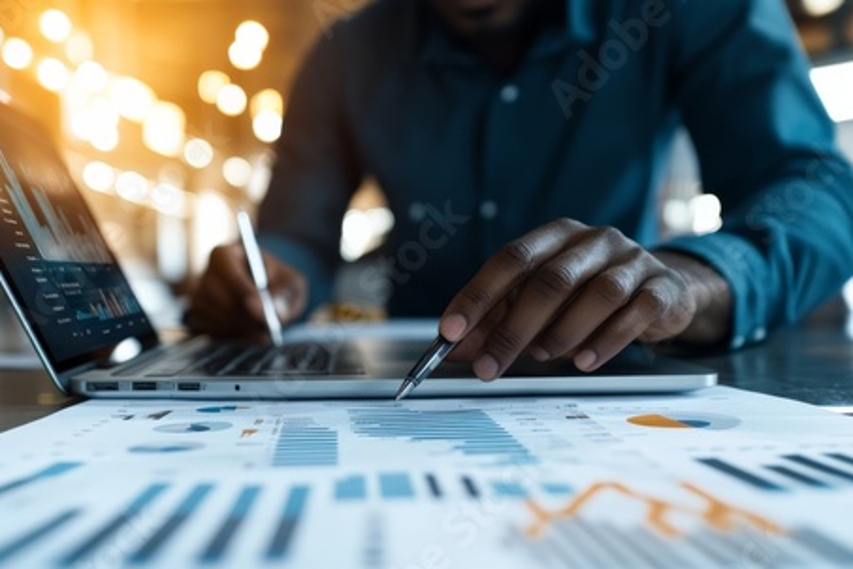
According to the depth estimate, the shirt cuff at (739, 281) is 99 centimeters from the camera.
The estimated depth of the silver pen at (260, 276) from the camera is 115 centimeters.
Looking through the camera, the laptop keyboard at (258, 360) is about 92 centimeters away.
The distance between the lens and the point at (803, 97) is 127 centimeters.
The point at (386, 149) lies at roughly 154 centimeters from the camera.
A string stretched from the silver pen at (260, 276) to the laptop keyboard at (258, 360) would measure 25 centimeters.
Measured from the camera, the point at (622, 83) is 140 centimeters away.
